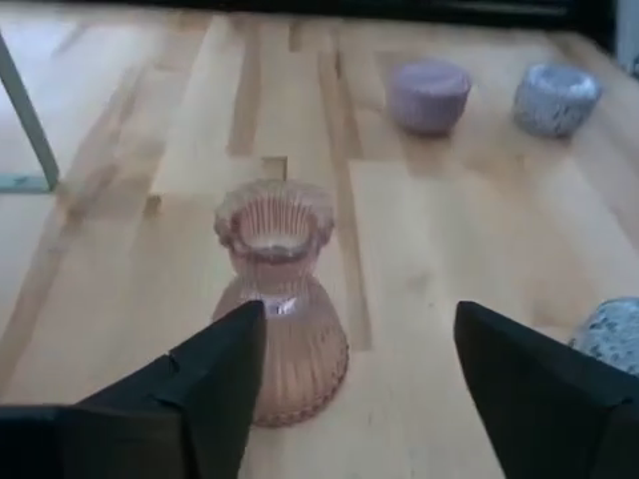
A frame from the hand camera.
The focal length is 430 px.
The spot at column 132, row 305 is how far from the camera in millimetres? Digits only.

217

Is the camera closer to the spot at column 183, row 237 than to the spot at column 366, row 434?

No.

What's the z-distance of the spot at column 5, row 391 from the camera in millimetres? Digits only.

183

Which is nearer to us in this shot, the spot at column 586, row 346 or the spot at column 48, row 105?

spot at column 586, row 346

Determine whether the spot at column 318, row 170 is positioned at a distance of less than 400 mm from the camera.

Yes.

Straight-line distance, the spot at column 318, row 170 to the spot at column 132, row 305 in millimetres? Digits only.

152

